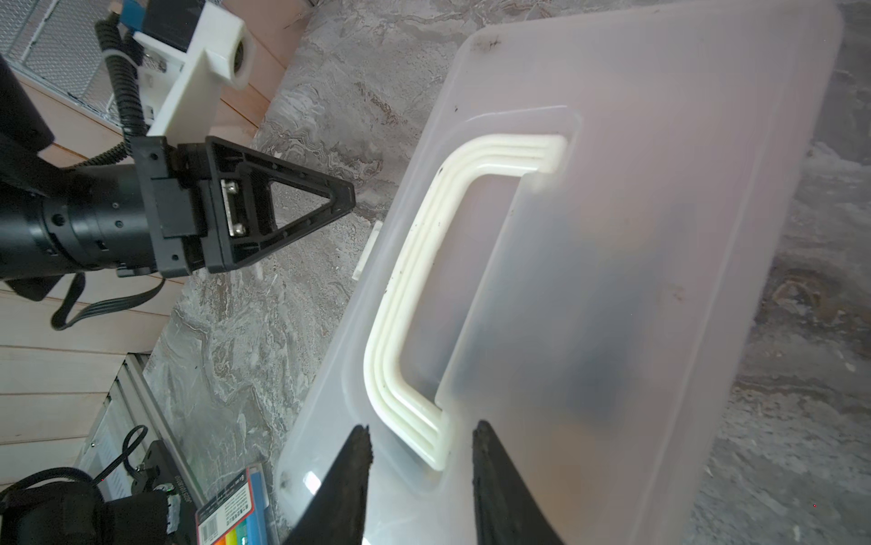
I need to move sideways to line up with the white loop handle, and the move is 36 mm right.
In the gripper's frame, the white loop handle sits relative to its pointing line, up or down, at 69 mm up.
